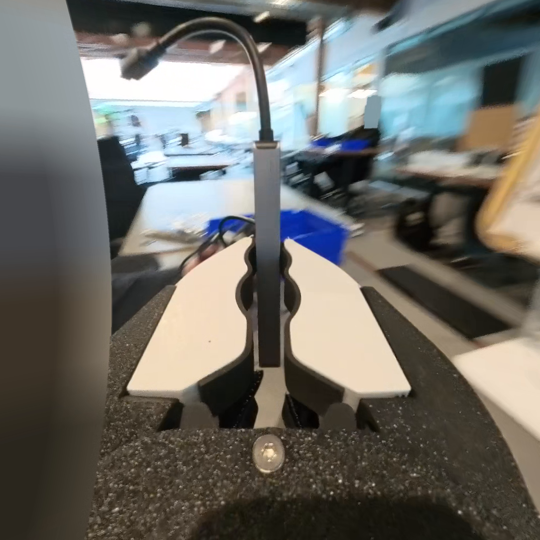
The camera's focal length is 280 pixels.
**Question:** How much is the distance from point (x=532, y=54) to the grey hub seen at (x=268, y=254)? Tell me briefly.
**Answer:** 4.88 m or so.

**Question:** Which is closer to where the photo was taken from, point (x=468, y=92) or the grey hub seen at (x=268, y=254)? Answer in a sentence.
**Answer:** I'd say the grey hub seen at (x=268, y=254).

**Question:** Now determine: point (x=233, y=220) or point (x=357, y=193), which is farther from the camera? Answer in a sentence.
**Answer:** Point (x=357, y=193) is more distant.

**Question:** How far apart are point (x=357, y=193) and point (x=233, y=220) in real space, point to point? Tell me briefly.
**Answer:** Around 3.55 m, point to point.

